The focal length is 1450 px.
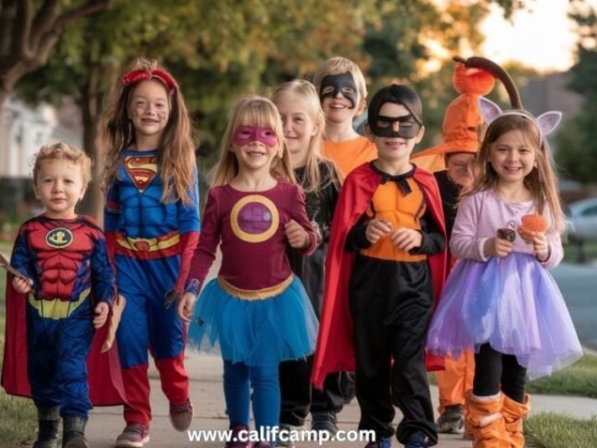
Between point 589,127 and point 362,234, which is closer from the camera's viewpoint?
point 362,234

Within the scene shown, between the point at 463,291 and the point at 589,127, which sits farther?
the point at 589,127

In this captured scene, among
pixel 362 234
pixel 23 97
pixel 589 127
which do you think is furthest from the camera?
pixel 589 127

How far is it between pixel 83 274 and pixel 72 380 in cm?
47

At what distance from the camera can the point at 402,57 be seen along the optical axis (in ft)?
105

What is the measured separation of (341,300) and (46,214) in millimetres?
1371

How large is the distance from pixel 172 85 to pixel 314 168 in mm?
797

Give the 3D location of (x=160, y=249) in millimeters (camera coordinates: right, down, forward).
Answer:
(-641, 117, 6700)

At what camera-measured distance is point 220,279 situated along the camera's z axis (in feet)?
20.9

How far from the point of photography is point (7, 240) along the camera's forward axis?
99.1ft

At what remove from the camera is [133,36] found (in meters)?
19.8

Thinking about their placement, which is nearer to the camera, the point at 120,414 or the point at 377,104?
the point at 377,104

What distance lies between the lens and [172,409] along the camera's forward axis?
22.8ft

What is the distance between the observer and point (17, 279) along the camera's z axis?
625 cm

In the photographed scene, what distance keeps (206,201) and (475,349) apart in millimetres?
1355

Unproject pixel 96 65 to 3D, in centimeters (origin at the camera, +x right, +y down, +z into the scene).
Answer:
(-349, -274, 2499)

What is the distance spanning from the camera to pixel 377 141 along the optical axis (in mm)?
6358

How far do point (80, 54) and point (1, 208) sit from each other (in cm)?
1504

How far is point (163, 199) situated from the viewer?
6.68 metres

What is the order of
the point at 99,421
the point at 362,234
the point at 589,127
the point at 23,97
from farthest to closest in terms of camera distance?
the point at 589,127, the point at 23,97, the point at 99,421, the point at 362,234

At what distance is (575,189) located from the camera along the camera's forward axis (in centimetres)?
6923

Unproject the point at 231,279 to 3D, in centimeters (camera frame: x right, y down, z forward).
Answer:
(-29, 24, 631)

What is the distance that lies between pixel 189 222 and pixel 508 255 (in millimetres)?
1499
